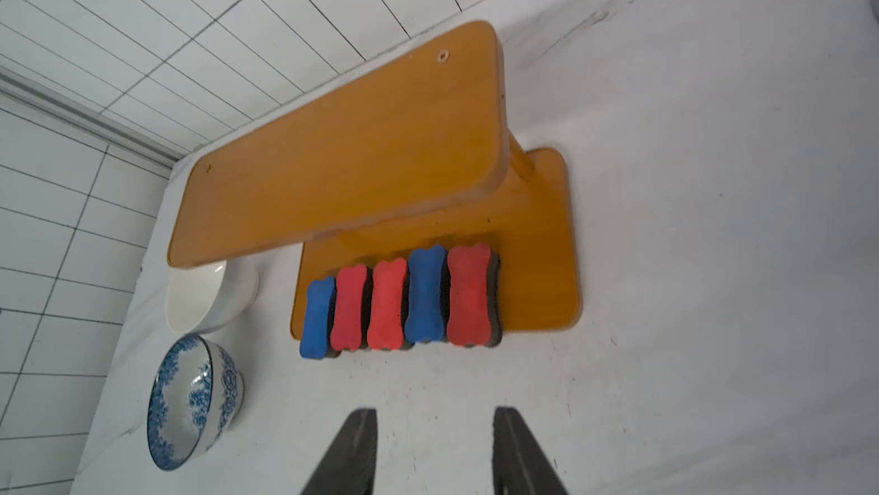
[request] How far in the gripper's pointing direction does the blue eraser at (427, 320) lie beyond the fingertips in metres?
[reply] Projected onto the approach axis, the distance from the fingertips to the blue eraser at (427, 320) comes to 0.16 meters.
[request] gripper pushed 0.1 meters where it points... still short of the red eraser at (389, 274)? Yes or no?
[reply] Yes
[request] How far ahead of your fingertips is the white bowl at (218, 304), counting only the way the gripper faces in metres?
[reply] Looking down the gripper's axis, the fingertips are behind the white bowl at (218, 304) by 0.26 meters.
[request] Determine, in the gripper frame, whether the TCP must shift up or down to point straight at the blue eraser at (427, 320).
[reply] In the tool frame, pointing straight at the blue eraser at (427, 320) requires the gripper to move down.
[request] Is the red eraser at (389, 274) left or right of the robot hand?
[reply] The red eraser at (389, 274) is positioned to the gripper's left.
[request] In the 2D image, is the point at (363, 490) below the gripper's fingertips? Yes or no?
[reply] Yes.
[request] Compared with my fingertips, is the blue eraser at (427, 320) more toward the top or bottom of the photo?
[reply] The blue eraser at (427, 320) is nearer the top of the photo than the fingertips.
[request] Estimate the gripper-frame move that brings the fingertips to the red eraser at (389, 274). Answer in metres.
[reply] The TCP reaches the red eraser at (389, 274) after a tool-frame translation of 0.04 meters left, 0.10 meters down and 0.21 meters forward.
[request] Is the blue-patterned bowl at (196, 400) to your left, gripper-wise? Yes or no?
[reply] Yes
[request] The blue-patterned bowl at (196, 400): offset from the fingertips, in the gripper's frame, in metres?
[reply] In the gripper frame, the offset from the fingertips to the blue-patterned bowl at (196, 400) is 0.27 meters left, 0.27 meters down and 0.22 meters forward.
